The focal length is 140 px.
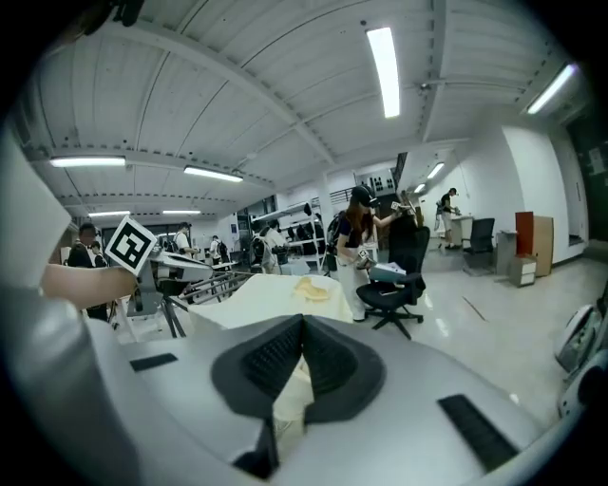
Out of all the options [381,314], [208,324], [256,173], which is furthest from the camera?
[256,173]

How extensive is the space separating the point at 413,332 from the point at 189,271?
172.0cm

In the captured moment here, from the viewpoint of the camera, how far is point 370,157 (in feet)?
8.93

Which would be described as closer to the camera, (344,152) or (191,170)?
(191,170)

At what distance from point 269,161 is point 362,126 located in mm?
2051

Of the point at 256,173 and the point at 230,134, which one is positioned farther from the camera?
the point at 256,173

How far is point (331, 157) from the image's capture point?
110.65 inches

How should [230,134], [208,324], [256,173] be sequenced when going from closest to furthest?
[208,324] < [230,134] < [256,173]

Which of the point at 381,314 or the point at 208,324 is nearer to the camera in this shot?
the point at 208,324

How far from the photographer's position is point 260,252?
2169 mm

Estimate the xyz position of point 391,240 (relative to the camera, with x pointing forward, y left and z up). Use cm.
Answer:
(144.0, -94.3, 4.3)

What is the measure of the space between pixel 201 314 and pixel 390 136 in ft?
12.30

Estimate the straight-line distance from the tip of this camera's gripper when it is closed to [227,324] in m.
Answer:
0.36

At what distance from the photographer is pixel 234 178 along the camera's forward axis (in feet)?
8.71

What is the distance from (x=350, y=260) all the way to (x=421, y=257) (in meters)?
0.70

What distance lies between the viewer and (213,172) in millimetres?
2178

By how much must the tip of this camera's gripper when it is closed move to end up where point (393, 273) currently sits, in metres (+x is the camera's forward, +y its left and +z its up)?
(1.107, -0.832, -0.225)

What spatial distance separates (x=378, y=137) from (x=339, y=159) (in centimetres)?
101.6

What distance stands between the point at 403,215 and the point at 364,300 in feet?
3.06

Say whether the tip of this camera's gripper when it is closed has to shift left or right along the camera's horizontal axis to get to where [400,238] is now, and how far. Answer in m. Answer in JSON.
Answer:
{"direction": "right", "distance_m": 0.993}

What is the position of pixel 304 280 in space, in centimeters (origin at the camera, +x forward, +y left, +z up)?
(57.0, 0.8, -14.7)

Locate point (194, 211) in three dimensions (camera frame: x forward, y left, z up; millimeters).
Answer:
(3915, 3675, 1094)

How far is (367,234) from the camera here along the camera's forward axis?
4.367ft

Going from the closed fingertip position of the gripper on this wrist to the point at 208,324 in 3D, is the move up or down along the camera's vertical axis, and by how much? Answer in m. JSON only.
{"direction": "down", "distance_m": 0.182}

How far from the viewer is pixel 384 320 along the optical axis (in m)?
1.22

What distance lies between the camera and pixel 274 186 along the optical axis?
407.3 cm

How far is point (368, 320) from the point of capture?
148.2 centimetres
